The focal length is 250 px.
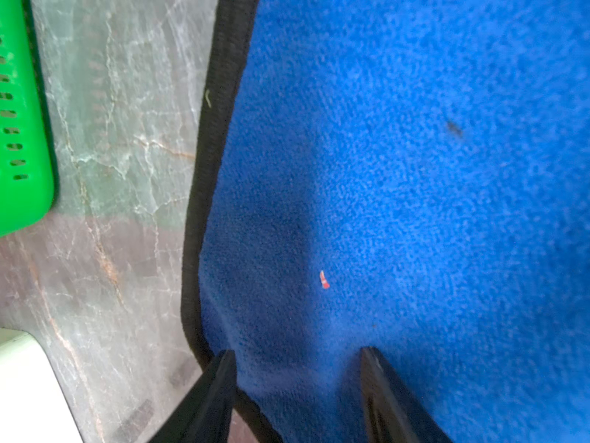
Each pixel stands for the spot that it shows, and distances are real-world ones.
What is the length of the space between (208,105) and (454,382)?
12.9cm

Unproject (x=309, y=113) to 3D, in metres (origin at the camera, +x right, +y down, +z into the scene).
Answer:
(0.005, -0.034, 0.082)

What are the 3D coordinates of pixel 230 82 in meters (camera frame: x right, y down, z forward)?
(-0.024, -0.048, 0.092)

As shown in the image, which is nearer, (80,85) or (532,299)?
(532,299)

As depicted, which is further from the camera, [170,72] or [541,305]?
[170,72]

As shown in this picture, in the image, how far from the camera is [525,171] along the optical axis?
6.4cm

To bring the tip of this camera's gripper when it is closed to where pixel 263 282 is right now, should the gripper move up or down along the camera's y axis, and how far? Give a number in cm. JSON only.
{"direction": "up", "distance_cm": 2.5}

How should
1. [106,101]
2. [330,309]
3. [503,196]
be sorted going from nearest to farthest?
[503,196]
[330,309]
[106,101]

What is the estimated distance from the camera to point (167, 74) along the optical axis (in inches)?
4.04

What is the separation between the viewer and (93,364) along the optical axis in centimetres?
19.4

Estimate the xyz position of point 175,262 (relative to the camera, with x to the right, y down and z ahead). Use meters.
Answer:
(-0.061, 0.020, 0.128)

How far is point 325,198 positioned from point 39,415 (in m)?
0.312

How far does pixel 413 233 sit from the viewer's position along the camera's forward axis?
78 millimetres

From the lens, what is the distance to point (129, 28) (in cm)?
10.5

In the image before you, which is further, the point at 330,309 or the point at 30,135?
the point at 30,135

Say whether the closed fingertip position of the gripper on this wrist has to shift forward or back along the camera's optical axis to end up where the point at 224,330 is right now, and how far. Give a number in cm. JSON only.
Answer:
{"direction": "forward", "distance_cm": 2.6}

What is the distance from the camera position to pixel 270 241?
100mm

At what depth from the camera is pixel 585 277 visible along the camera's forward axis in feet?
0.209

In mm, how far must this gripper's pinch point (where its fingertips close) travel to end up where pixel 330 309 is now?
21

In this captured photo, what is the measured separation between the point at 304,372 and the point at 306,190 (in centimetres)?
7.4

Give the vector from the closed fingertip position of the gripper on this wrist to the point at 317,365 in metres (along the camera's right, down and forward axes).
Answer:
(0.008, 0.007, 0.009)

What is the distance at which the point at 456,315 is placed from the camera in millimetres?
79

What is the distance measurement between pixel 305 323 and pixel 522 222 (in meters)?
0.078

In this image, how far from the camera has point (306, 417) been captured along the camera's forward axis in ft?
0.375

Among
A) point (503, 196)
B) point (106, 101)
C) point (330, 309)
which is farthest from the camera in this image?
point (106, 101)
